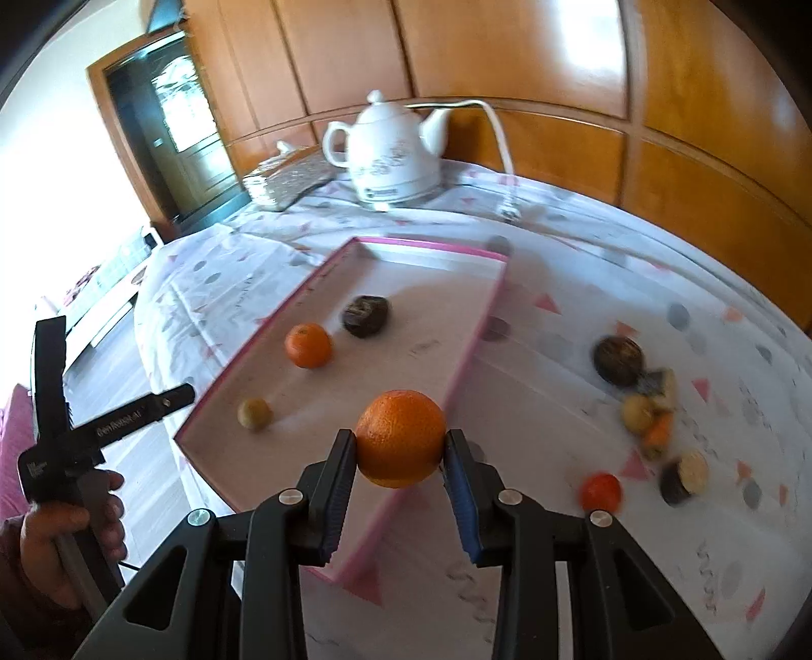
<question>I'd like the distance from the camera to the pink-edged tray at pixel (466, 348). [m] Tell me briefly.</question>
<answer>About 0.219 meters from the camera.</answer>
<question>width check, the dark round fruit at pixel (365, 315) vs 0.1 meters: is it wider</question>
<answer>no</answer>
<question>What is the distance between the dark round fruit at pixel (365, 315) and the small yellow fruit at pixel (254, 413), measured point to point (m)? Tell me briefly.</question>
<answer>About 0.126 meters, straight-line.</answer>
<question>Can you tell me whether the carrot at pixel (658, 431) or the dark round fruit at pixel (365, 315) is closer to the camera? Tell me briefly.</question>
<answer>The carrot.</answer>
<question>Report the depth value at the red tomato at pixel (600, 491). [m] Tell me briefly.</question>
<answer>It's roughly 0.151 meters from the lens.</answer>
